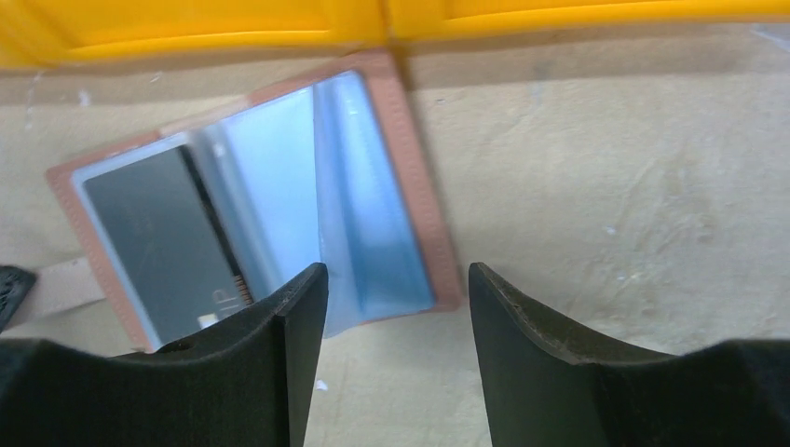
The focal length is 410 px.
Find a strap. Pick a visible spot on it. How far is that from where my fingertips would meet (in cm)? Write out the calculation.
Where the fingertips would meet: pixel (398, 271), depth ~ 15.0 cm
Strap: pixel (67, 289), depth ~ 19.7 cm
Ahead = object depth - fingertip depth = 19.7 - 15.0 = 4.7 cm
Right of the fingertips ~ -16.4 cm
Down from the fingertips ~ 1.4 cm
Total distance = sqrt(ahead**2 + right**2 + down**2) = sqrt(4.7**2 + (-16.4)**2 + 1.4**2) = 17.1 cm
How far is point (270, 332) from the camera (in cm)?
8.5
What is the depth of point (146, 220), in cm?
17.3
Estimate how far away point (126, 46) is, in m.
0.127
